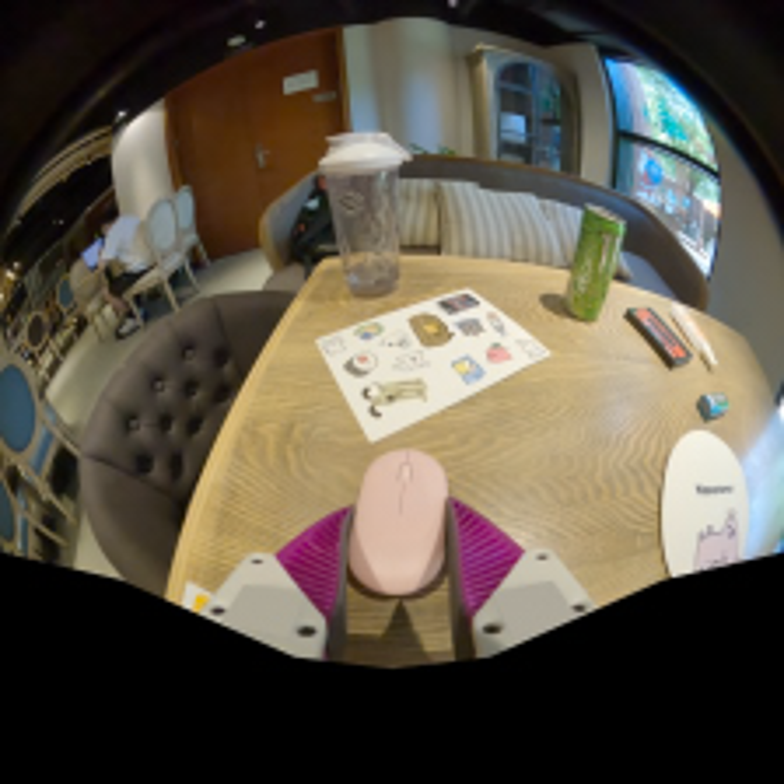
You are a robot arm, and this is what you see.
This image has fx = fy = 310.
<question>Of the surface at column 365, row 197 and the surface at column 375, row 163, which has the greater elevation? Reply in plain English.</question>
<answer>The one that's higher is the surface at column 375, row 163.</answer>
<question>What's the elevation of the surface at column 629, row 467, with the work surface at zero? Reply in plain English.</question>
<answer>The surface at column 629, row 467 is 0.0cm above the work surface.</answer>
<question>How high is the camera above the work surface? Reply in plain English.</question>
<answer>The camera is 20.8cm above the work surface.</answer>
